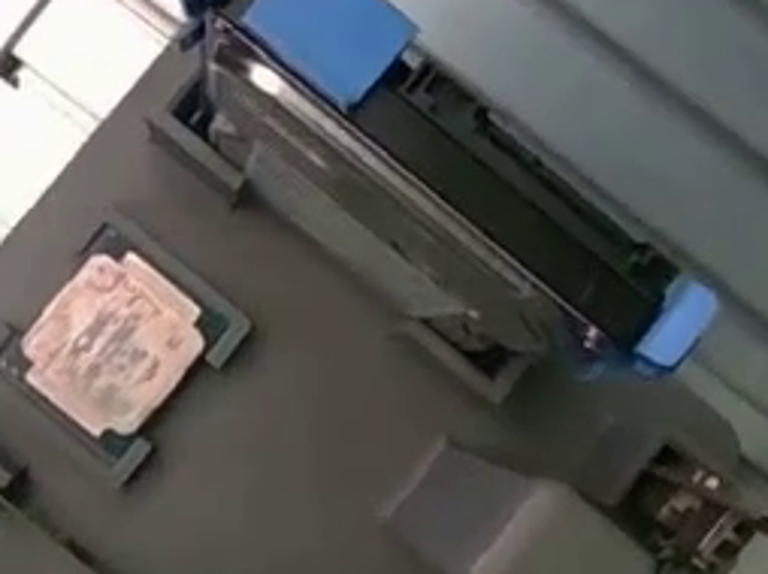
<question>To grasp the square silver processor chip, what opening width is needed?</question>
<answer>1.7 in, roughly.</answer>
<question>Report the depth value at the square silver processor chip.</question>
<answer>Maybe 13.7 in.</answer>
